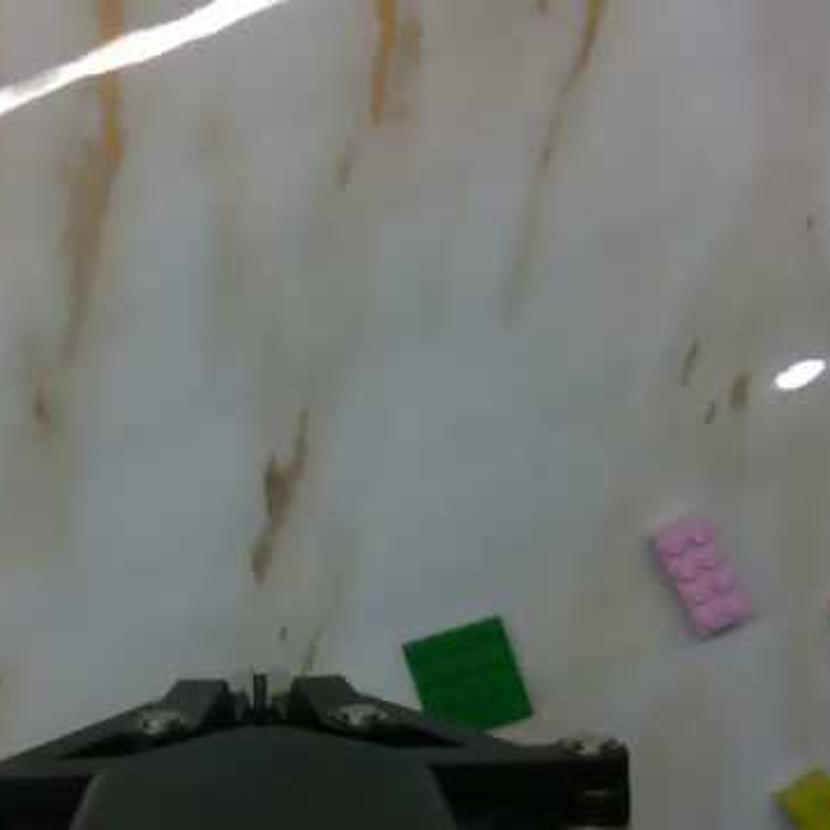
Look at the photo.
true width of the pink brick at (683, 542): 0.6 in.
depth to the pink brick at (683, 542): 12.4 in.
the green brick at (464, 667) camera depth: 12.8 in.
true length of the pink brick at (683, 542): 1.3 in.
